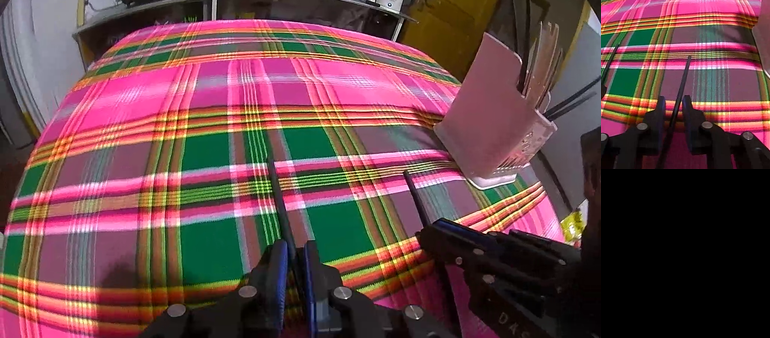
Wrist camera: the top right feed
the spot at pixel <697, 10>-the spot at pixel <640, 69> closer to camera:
The spot at pixel <640, 69>
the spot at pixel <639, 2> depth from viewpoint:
23.8 cm
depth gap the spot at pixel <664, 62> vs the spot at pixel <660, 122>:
7.1 cm
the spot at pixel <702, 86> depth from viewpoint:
13.6 cm
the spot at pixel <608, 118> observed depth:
12.8 cm
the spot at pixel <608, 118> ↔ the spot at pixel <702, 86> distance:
10.8 cm
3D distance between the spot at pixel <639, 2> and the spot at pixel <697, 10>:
14.0 cm
